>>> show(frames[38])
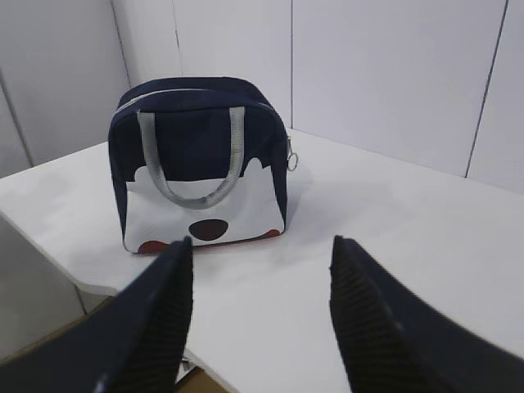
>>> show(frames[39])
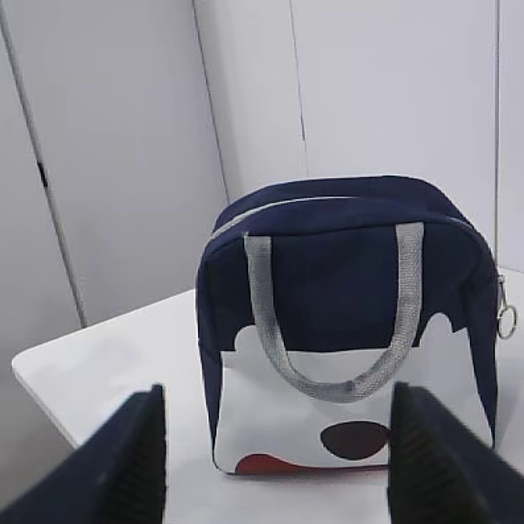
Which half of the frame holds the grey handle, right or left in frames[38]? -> left
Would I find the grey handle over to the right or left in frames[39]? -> right
